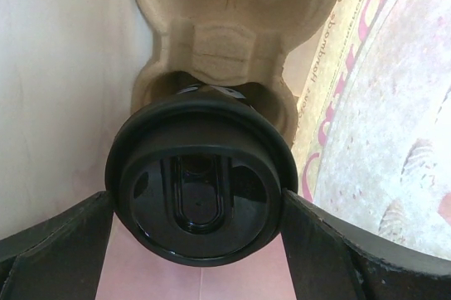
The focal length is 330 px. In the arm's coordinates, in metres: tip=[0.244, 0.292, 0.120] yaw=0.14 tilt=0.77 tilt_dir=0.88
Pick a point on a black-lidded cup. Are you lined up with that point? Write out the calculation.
Black-lidded cup: at (198, 226)
Where the gripper would land if it went straight down: (193, 195)
Gap right in the picture ≈ -0.007 m
Gap up in the picture ≈ -0.005 m
Picture right, in the arm's axes = (cos(yaw), sin(yaw)) = (cos(0.14), sin(0.14)) = (0.990, 0.140)
Picture up, in the arm's axes = (-sin(yaw), cos(yaw)) = (-0.140, 0.990)
Move = gap right * picture right + gap up * picture up = -0.007 * (0.990, 0.140) + (-0.005) * (-0.140, 0.990) = (-0.006, -0.006) m
Goal = tip + move = (0.244, 0.292) + (-0.006, -0.006) = (0.238, 0.286) m
Distance to move = sqrt((-0.006)^2 + (-0.006)^2) = 0.008 m
Lined up (within 0.02 m)? 0.008 < 0.02, so yes
